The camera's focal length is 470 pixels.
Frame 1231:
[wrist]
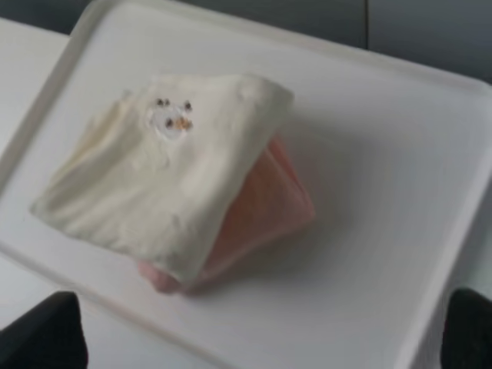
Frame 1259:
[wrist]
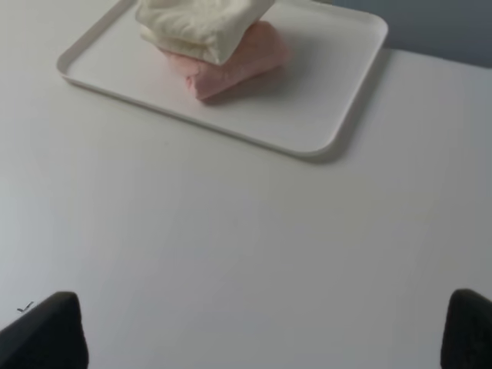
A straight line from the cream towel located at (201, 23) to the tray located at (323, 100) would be 15.6 centimeters long.
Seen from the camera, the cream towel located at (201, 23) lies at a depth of 49.1 centimeters.
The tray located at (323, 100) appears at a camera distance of 52.3 centimeters.
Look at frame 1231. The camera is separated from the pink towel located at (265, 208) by 32.3 centimeters.
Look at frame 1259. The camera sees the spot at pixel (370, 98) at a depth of 52.0 centimeters.
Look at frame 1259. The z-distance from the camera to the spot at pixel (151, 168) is 48.0 centimeters.
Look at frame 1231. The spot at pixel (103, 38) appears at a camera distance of 40.9 centimeters.
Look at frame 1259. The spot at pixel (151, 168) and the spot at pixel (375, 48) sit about 30.0 centimeters from each other.
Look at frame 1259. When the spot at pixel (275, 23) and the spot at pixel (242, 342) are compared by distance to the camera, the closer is the spot at pixel (242, 342).
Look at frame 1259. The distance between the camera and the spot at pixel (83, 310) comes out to 40.1 centimeters.
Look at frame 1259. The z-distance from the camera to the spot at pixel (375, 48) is 56.0 centimeters.
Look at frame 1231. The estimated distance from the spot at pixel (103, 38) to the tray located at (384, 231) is 28.4 centimeters.
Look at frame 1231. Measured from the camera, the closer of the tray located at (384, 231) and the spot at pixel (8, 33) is the tray located at (384, 231).
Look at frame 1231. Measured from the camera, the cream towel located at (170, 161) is 30.5 centimeters away.
